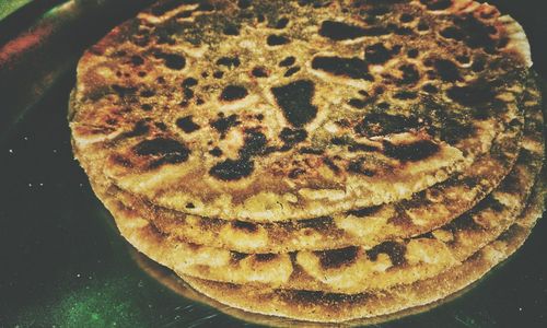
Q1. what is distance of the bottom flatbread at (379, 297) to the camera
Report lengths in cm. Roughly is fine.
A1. 26 cm

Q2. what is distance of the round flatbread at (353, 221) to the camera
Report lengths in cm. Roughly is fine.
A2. 26 cm

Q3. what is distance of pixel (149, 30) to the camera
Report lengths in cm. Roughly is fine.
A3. 36 cm

